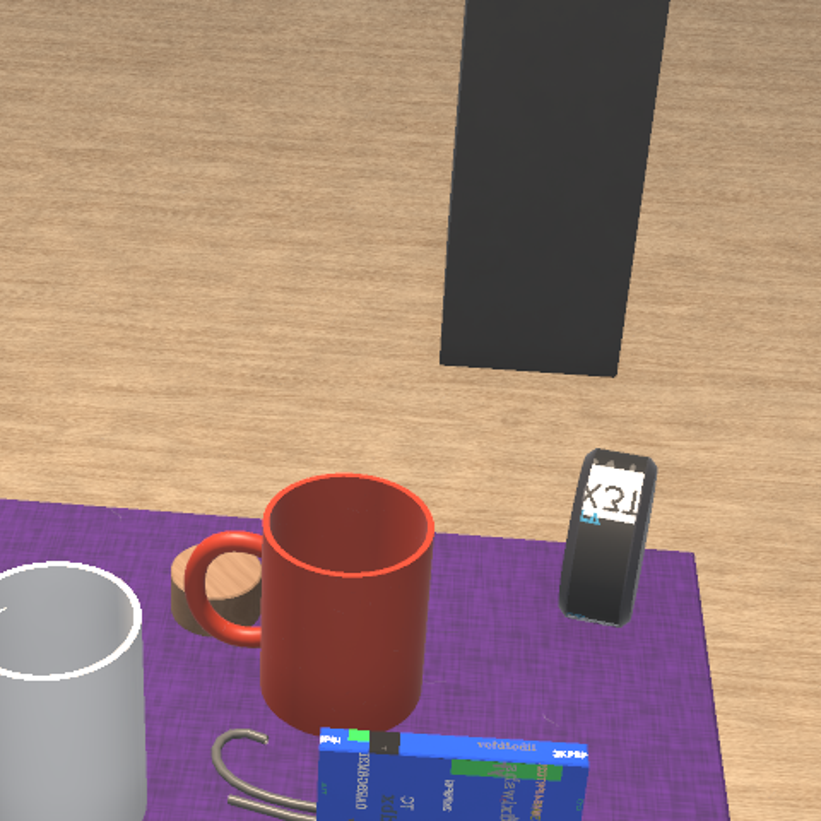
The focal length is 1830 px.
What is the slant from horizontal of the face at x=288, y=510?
Roughly 90 deg.
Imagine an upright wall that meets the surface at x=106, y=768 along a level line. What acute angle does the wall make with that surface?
Roughly 0 deg.
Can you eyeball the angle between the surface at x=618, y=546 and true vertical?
Roughly 32 deg.
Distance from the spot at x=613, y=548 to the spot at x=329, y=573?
Roughly 15.2 centimetres.
